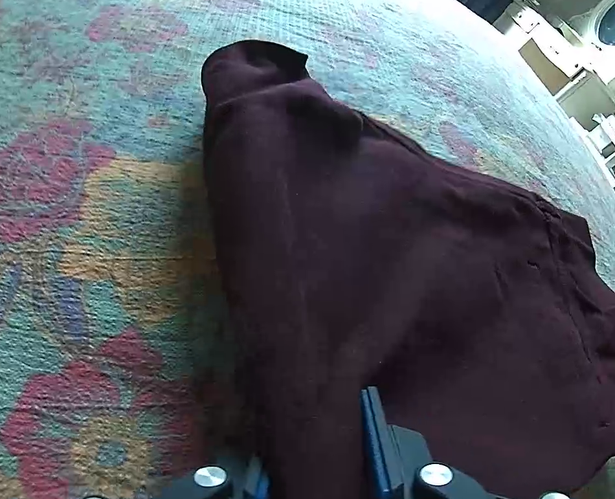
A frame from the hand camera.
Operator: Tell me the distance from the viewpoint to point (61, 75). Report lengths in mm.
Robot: I'd say 162mm.
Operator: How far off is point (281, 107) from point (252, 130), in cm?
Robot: Just about 3.4cm.
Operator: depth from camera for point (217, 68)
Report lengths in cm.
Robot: The camera is 18.8cm from point (217, 68).
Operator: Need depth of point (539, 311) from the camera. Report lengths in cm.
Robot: About 21.1cm.
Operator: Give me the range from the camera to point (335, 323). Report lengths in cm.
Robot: I'd estimate 14.4cm.
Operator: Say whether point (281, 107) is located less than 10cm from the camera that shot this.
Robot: no
